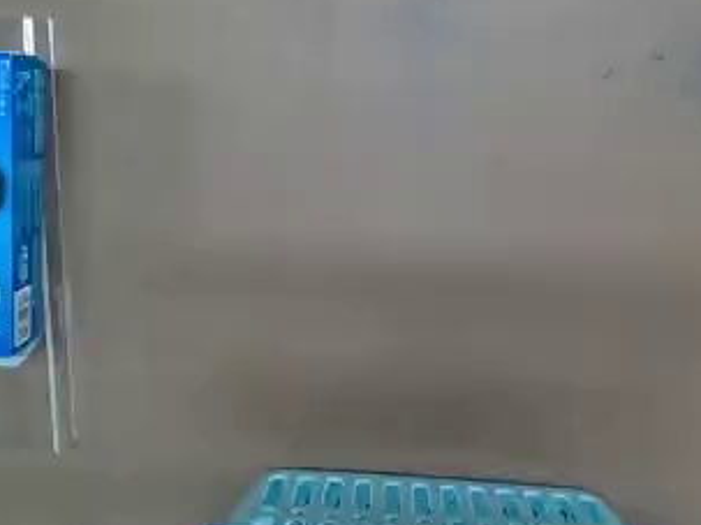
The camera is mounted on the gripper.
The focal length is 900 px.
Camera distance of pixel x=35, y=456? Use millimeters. 633 millimeters
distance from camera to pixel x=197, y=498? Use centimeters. 63.3 centimeters
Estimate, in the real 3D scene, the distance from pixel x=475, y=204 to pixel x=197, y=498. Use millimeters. 282 millimeters
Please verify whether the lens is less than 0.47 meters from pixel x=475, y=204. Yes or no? no
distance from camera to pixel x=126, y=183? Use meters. 0.598 meters
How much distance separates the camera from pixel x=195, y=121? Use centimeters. 58.9 centimeters
